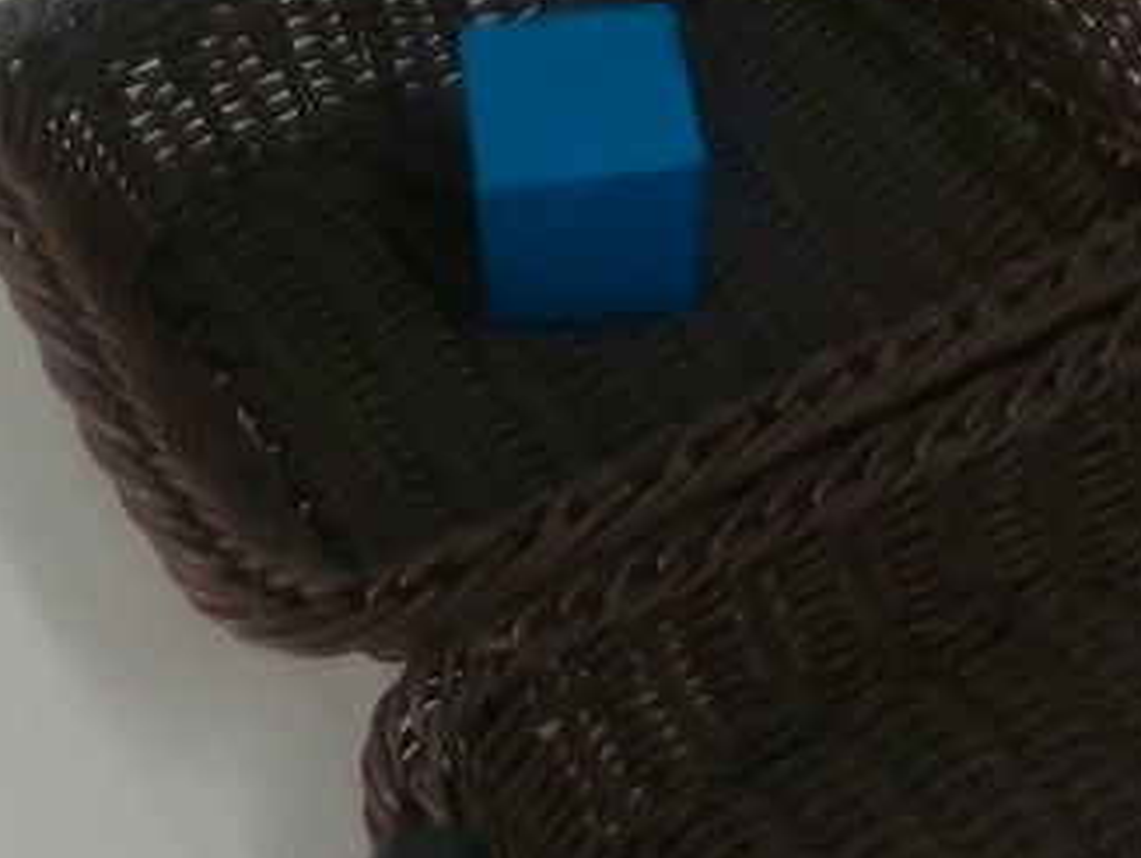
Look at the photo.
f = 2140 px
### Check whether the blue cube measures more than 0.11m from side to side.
No.

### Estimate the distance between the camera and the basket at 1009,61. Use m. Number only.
0.551

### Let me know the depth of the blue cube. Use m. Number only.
0.471

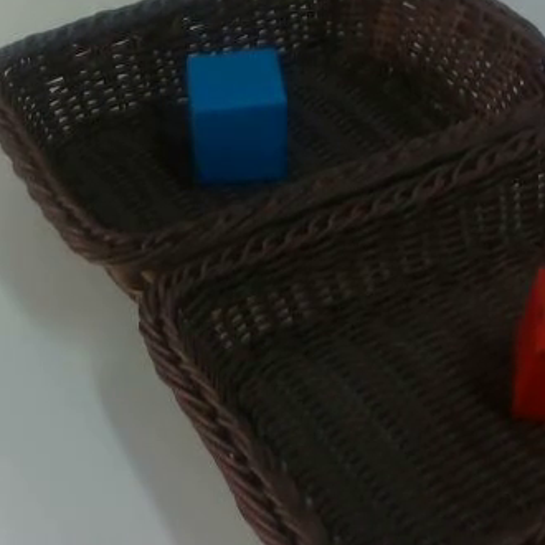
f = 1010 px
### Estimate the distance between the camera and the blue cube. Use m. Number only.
0.529

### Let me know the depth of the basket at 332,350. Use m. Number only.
0.491

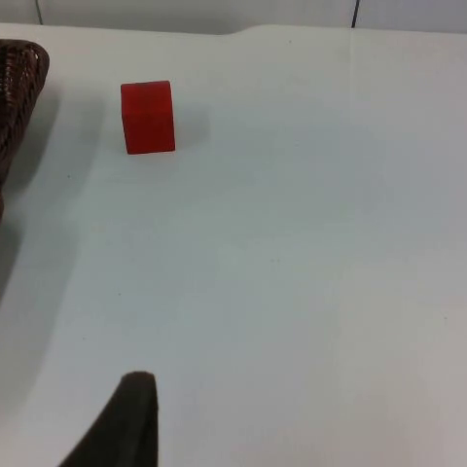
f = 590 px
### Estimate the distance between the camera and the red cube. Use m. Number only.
0.559

